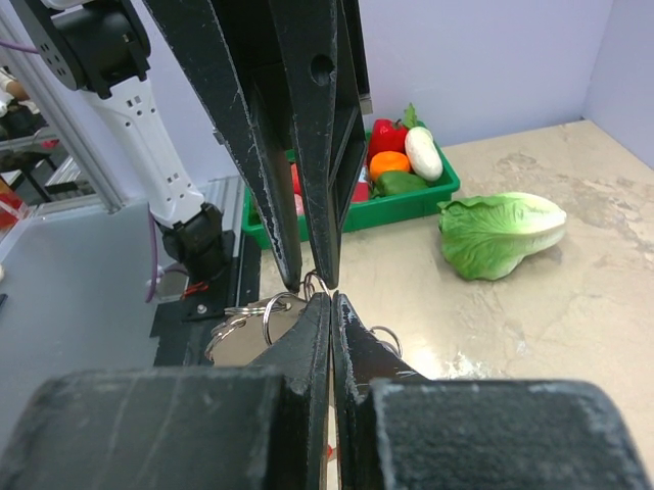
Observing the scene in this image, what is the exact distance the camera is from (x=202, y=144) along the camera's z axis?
33.09 inches

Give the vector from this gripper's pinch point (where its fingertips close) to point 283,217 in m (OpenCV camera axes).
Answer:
(-0.019, -0.031, 0.007)

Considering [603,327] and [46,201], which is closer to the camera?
[603,327]

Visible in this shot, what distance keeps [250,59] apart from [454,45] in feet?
2.378

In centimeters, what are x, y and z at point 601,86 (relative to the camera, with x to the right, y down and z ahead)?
(53.2, -33.0, 79.3)

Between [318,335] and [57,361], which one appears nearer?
[318,335]

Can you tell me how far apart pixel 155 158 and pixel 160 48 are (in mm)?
328

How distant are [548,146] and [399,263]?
42.9 cm

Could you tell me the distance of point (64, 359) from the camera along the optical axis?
0.604m

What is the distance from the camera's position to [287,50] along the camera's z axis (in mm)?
127

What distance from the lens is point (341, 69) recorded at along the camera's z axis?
15.6 centimetres

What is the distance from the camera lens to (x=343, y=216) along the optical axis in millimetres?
178

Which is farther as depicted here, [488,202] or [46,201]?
[46,201]

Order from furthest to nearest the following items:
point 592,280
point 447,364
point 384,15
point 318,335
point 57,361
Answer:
point 384,15 > point 57,361 > point 592,280 > point 447,364 > point 318,335

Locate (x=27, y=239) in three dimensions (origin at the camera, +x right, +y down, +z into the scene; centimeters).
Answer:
(-66.5, -2.5, 85.7)

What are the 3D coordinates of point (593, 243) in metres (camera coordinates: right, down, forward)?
(0.392, -0.012, 0.604)

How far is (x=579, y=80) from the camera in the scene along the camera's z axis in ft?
2.678

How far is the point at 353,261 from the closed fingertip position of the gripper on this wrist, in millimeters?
511

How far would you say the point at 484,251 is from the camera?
56.4cm

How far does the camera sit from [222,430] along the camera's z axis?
31 mm

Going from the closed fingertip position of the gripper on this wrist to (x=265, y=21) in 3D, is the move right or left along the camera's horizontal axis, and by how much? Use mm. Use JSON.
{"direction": "left", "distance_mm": 22}

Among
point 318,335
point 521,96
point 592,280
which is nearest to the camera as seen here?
point 318,335

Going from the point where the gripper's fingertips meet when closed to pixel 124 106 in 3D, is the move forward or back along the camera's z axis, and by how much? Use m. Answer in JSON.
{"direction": "forward", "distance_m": 0.294}

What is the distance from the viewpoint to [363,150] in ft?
0.628

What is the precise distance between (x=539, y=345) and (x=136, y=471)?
0.555 m

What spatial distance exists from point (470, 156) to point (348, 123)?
71.2 centimetres

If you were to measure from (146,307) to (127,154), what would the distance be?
10.76 inches
